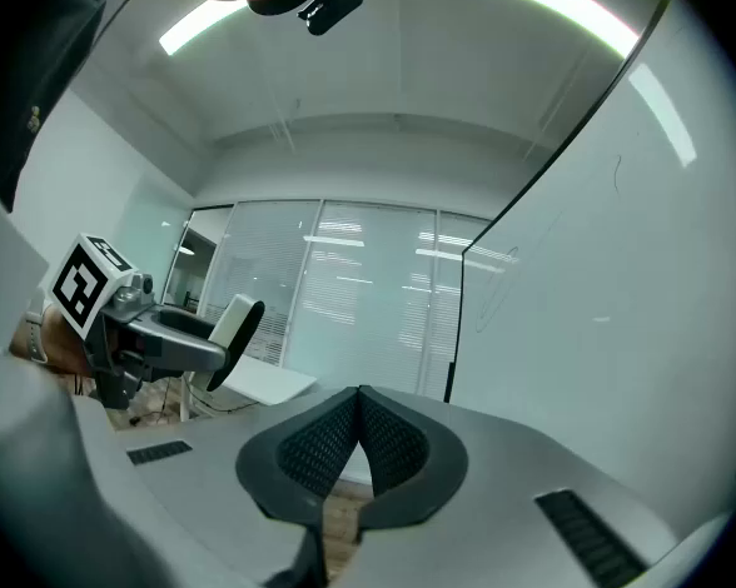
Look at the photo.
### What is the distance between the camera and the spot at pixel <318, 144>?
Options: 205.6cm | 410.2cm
205.6cm

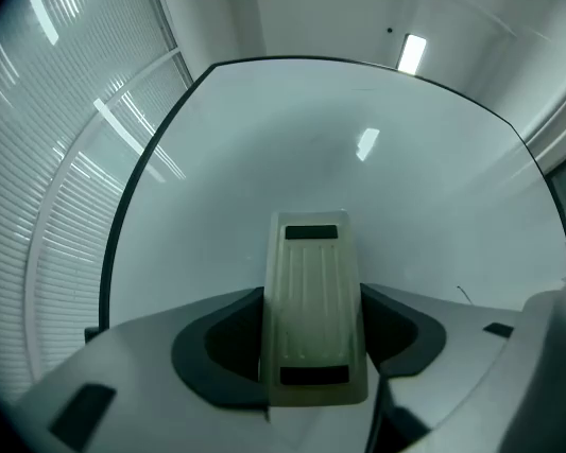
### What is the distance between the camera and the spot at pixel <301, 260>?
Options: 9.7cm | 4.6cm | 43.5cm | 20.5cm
9.7cm

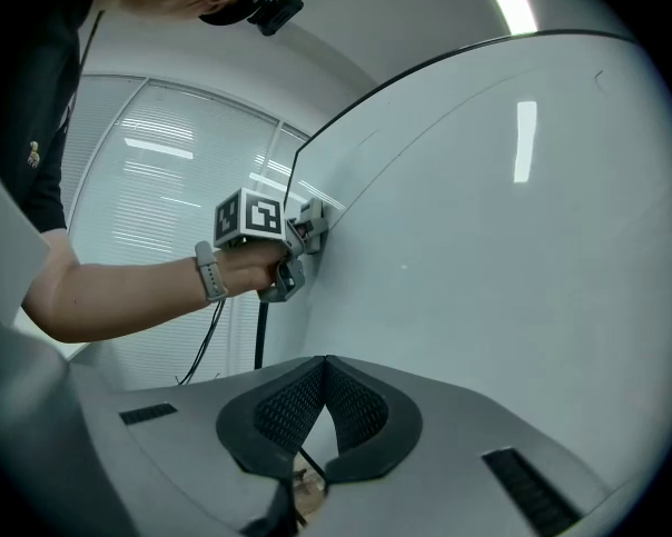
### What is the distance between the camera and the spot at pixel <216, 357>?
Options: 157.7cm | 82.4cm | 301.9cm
82.4cm

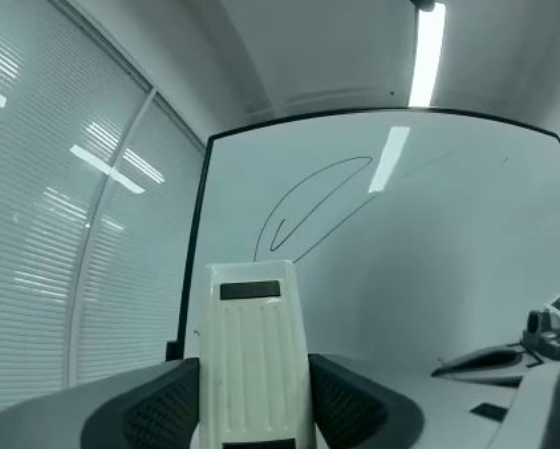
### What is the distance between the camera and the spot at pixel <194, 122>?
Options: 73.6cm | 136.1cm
136.1cm

